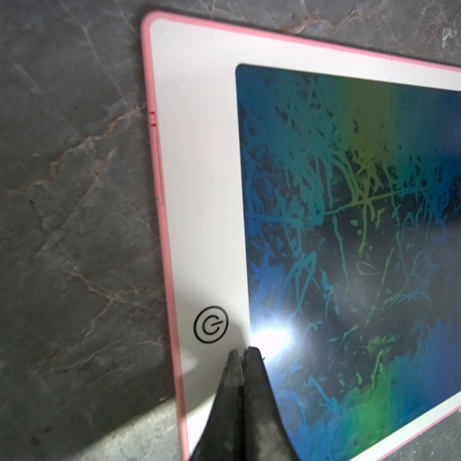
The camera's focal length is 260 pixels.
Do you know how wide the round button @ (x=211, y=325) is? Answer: 1.2 cm
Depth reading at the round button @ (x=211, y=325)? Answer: 9.1 cm
